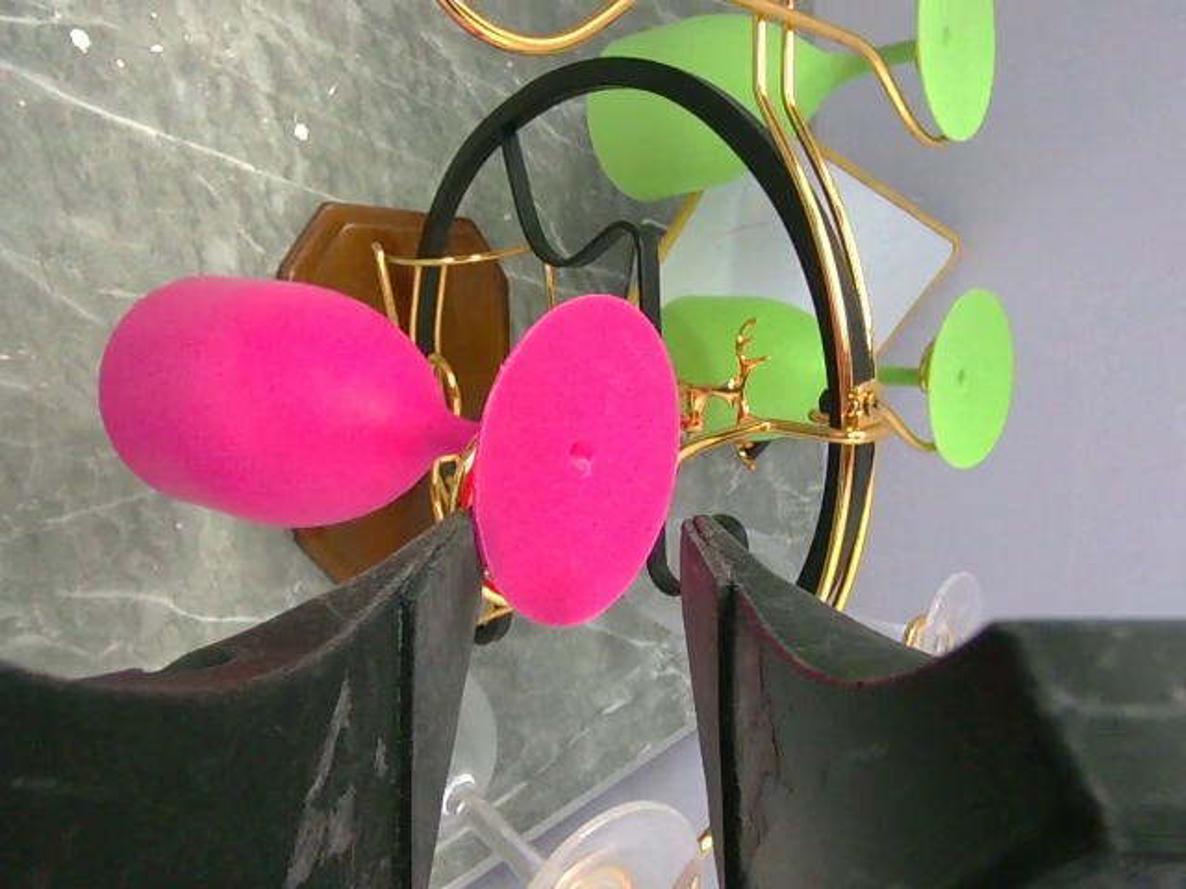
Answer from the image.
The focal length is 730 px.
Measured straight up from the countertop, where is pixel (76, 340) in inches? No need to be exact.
0

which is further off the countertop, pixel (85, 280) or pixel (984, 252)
pixel (984, 252)

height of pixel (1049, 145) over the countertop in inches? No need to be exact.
8

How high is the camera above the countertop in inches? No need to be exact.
16

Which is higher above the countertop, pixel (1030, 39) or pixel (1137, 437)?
pixel (1137, 437)

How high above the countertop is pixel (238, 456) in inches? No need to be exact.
7

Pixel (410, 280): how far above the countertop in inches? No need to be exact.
1

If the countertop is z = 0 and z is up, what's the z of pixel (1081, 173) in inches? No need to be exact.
9

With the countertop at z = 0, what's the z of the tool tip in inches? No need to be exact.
11

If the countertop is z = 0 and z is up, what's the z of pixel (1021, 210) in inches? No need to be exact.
7

